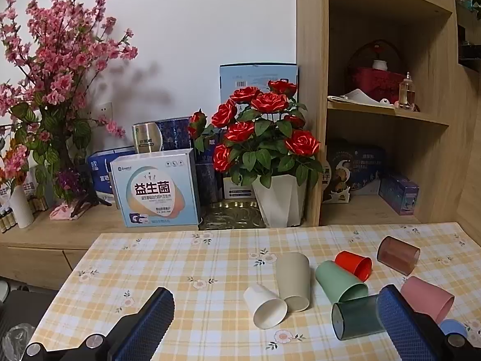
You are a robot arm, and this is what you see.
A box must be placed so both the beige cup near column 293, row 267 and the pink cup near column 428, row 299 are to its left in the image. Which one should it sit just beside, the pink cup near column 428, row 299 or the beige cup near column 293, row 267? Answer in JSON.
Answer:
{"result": "the pink cup"}
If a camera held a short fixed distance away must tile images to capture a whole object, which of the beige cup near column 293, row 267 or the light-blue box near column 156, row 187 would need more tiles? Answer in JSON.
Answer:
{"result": "the light-blue box"}
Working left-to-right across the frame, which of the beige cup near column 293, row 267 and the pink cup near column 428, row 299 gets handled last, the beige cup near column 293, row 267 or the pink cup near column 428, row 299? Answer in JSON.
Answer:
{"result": "the pink cup"}
